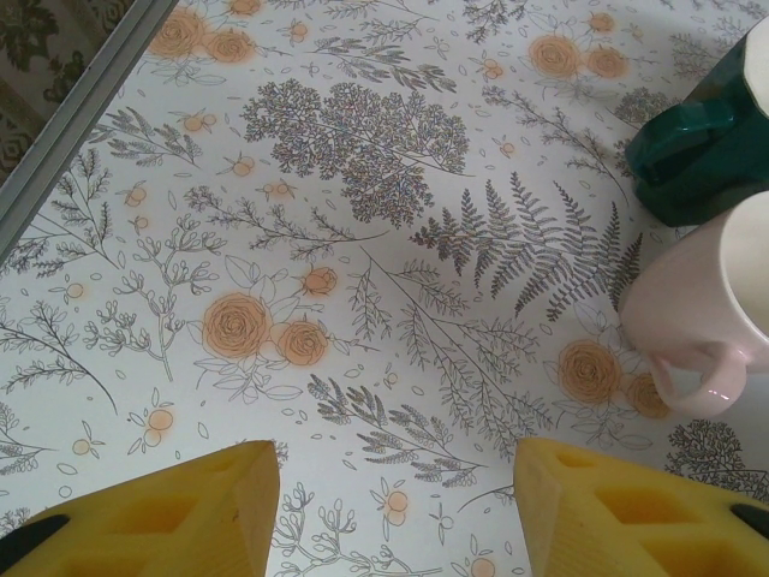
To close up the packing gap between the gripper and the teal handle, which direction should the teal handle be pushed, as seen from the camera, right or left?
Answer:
Left
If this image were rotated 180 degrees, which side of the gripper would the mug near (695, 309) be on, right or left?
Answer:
Left
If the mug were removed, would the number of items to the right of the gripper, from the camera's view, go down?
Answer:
Yes
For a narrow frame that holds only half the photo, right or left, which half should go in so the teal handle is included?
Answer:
Right
